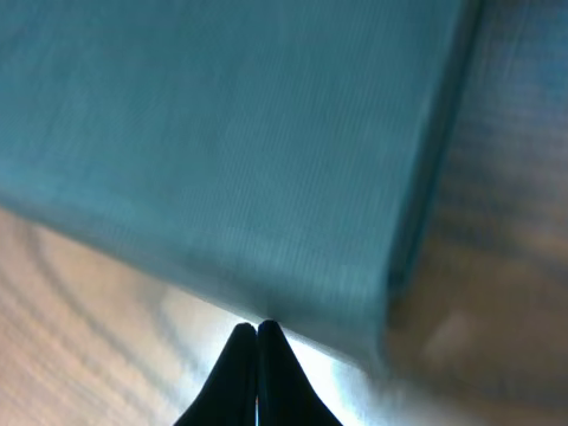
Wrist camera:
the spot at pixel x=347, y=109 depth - 12 cm
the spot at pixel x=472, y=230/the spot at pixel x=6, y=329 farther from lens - the spot at pixel x=6, y=329
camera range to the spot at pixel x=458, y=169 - 12 cm
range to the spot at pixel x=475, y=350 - 12 cm
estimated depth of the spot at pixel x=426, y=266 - 12 cm
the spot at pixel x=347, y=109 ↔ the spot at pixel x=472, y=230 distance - 5 cm
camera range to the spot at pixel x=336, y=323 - 12 cm
